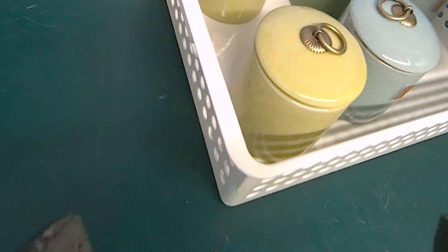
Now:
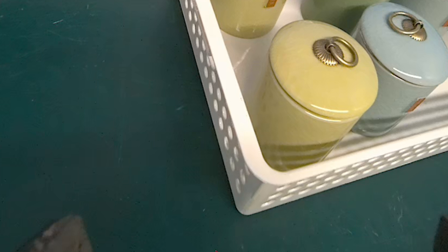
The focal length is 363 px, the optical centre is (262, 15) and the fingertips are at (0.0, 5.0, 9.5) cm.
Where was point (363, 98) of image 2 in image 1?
[352, 86]
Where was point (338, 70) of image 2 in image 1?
[325, 58]
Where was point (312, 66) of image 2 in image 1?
[299, 53]
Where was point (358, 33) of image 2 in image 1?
[347, 19]
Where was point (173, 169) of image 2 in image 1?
[155, 160]
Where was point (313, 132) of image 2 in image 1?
[300, 122]
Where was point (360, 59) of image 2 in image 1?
[348, 46]
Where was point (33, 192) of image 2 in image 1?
[7, 188]
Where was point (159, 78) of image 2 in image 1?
[140, 66]
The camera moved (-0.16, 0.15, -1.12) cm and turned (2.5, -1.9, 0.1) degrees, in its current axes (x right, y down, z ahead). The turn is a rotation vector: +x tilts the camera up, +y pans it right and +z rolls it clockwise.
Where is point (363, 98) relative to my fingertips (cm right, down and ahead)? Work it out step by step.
Match in image 1: (352, 86)
Lens distortion: small
Corrected for the turn = (352, 86) rotated by (-2.5, 1.9, -0.1) degrees = (366, 103)
Parallax in y = 103 - 98 = 5 px, too small to triangulate
Depth by eye: about 23.2 cm
Right of the camera: about 6.5 cm
Down from the camera: about 4.9 cm
Offset = (right, down, depth) - fingertips = (6.5, 4.9, 23.2) - (0.0, 5.0, 9.5) = (6.5, -0.1, 13.7) cm
Would closing now pinch that exact spot? no
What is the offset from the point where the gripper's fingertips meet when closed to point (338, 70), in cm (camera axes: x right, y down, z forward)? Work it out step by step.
Match in image 1: (325, 58)
Lens distortion: small
Corrected for the turn = (325, 58) rotated by (-2.5, 1.9, -0.1) degrees = (338, 74)
Parallax in y = 74 - 70 = 4 px, too small to triangulate
Depth by eye: about 23.4 cm
Right of the camera: about 4.9 cm
Down from the camera: about 3.3 cm
Offset = (right, down, depth) - fingertips = (4.9, 3.3, 23.4) - (0.0, 5.0, 9.5) = (4.9, -1.7, 13.9) cm
Would closing now pinch that exact spot? no
